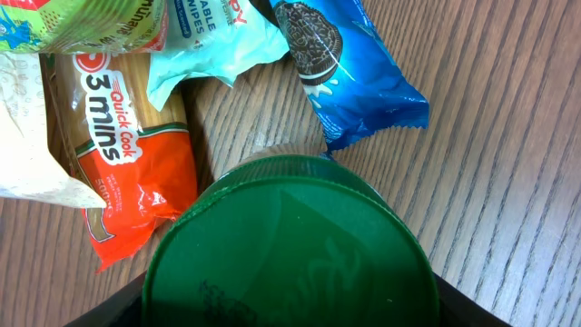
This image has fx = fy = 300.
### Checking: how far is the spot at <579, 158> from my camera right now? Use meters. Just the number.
0.154

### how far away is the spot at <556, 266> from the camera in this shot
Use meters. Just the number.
0.157

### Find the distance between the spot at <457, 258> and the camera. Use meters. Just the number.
0.166

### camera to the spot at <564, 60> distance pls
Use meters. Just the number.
0.153

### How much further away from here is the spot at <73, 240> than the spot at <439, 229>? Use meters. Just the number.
0.047

